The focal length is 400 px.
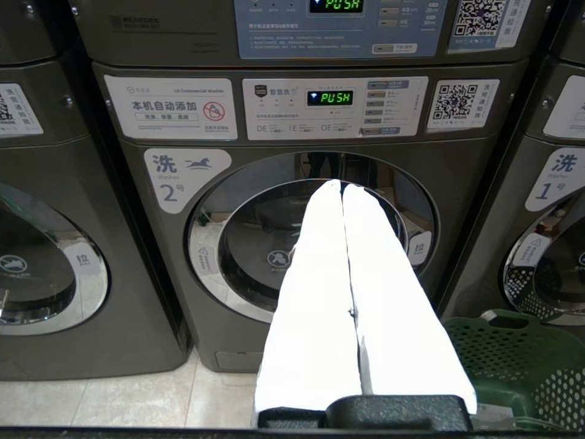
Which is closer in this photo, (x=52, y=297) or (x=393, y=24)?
(x=393, y=24)

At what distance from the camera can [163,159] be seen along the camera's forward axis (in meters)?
0.695

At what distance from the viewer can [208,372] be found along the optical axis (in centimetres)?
128.2

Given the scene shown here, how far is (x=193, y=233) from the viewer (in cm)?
82.6

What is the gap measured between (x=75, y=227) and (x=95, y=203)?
3.04 inches

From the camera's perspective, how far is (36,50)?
586 millimetres

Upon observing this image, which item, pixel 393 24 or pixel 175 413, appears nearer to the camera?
pixel 393 24

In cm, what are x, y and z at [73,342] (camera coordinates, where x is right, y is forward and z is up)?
(-59.2, 110.3, -33.5)

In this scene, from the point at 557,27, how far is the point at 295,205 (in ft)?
1.666

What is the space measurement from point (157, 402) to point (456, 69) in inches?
46.88

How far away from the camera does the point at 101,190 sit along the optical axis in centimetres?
77.5

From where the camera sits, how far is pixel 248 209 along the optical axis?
2.587 ft

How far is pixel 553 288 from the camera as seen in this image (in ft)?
3.137

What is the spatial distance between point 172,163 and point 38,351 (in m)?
0.794

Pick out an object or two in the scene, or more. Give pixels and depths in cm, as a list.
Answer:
- green laundry basket (524, 371): 115.5 cm

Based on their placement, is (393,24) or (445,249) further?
(445,249)

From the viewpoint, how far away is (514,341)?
3.547 ft

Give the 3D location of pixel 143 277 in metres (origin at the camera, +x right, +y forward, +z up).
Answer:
(-0.352, 0.967, -0.138)
